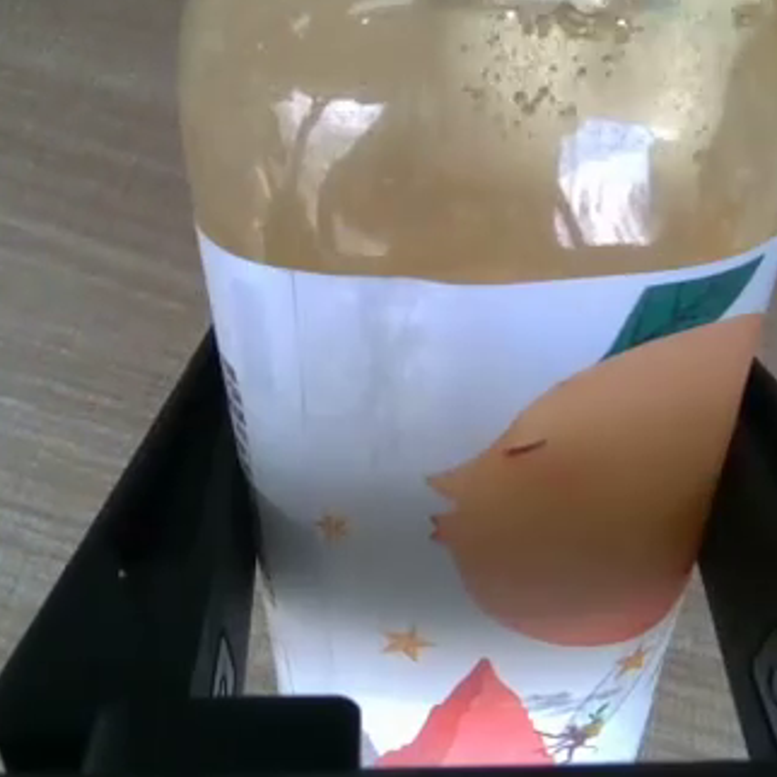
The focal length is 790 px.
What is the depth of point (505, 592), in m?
0.086
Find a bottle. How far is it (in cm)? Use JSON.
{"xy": [498, 107], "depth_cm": 6.3}
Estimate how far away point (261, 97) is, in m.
0.068
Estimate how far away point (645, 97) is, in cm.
6.4
